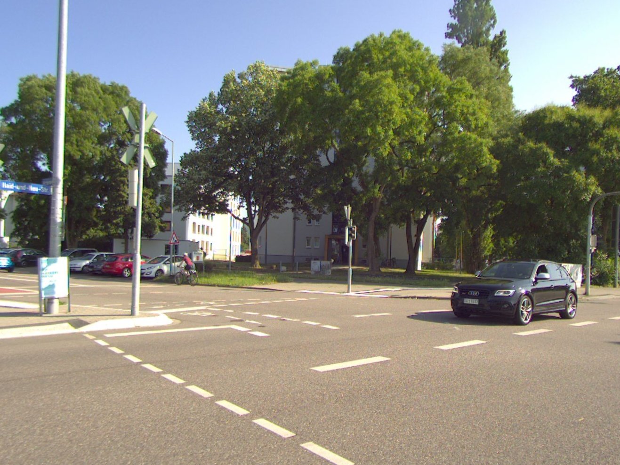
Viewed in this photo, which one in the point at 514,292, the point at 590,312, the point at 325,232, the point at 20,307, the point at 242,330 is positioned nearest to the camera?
the point at 242,330

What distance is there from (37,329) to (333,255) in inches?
2216

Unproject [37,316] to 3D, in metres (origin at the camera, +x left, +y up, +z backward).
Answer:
(5.85, -1.72, -9.65)

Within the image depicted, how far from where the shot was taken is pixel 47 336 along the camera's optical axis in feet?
25.6

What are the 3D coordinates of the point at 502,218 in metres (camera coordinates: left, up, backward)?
(-12.94, 0.86, -31.94)

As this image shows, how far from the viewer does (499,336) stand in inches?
367

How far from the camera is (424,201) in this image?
34218mm

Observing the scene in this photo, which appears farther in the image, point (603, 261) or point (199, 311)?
point (603, 261)

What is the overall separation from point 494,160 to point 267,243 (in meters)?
32.5

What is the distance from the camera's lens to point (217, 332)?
345 inches

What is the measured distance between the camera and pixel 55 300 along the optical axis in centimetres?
1189

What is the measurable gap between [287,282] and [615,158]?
66.7 feet

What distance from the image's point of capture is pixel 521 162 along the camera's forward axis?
29.7 m

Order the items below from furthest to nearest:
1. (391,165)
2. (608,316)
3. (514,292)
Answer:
(391,165) > (608,316) > (514,292)

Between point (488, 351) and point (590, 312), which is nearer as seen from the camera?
point (488, 351)

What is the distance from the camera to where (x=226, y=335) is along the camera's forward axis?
8493 millimetres

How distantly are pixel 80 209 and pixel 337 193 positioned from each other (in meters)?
32.8

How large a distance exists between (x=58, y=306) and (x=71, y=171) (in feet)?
165

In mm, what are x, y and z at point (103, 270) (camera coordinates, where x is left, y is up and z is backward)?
(13700, -2414, -30053)

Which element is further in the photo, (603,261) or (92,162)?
(92,162)

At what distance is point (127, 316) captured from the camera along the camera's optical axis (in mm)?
9418

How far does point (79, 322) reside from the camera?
355 inches

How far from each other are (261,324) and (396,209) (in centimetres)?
2703
